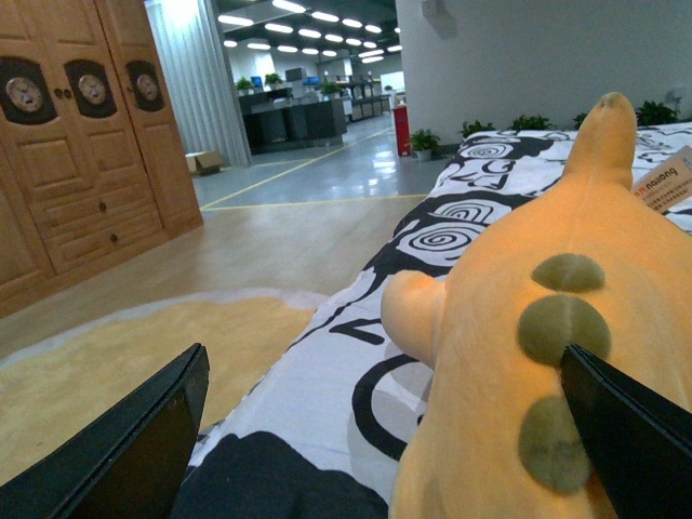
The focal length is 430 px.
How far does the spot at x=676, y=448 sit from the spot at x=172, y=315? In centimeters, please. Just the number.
183

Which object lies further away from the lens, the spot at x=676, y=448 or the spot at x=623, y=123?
spot at x=623, y=123

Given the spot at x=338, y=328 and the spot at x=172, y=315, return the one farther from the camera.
spot at x=172, y=315

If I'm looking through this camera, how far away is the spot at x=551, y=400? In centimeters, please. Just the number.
10

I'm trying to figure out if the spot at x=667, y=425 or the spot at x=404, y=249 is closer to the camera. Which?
spot at x=667, y=425

